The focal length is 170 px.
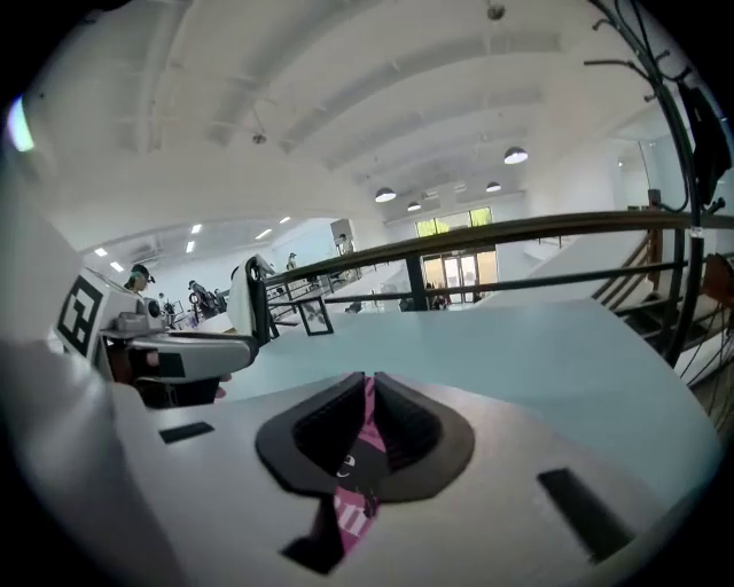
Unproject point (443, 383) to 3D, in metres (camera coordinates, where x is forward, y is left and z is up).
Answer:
(0.299, -0.146, -0.188)

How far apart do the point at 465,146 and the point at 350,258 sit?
535.8cm

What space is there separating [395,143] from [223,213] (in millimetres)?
4181

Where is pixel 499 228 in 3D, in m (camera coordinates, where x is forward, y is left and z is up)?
(0.513, -0.465, 0.212)

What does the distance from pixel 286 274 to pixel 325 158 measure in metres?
4.267

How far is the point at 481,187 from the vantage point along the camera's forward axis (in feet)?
15.904

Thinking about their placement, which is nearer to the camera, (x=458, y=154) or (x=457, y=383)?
(x=457, y=383)

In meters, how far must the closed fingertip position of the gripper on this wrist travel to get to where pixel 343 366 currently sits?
0.367

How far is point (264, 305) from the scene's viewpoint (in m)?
0.865

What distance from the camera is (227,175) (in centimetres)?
234.1

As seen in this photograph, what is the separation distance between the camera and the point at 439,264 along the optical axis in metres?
7.301

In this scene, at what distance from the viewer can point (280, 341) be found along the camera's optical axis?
67.4 centimetres

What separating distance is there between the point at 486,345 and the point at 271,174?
448.5cm

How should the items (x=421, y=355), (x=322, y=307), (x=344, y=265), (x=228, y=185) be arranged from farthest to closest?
(x=228, y=185) → (x=344, y=265) → (x=322, y=307) → (x=421, y=355)

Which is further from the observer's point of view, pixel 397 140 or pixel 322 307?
pixel 397 140

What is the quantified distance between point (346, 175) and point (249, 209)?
127.09 inches

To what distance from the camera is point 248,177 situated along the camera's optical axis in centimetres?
269.3

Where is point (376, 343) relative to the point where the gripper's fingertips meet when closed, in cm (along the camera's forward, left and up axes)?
(40.3, -3.1, -11.5)

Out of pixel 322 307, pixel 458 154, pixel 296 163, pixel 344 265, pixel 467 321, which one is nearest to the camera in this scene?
pixel 467 321

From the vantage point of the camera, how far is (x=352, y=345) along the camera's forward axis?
525 mm

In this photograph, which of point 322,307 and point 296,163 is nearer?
point 322,307

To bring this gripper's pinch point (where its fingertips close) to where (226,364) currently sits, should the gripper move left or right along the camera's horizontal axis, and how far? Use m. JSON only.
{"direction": "left", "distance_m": 0.096}

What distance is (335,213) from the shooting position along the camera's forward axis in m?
4.976

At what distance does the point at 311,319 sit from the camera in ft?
2.121

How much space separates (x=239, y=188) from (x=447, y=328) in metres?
4.044

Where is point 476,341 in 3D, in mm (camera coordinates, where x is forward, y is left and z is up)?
(390, -274, -136)

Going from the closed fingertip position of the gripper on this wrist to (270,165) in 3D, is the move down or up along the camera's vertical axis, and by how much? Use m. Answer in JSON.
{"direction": "up", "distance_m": 2.718}
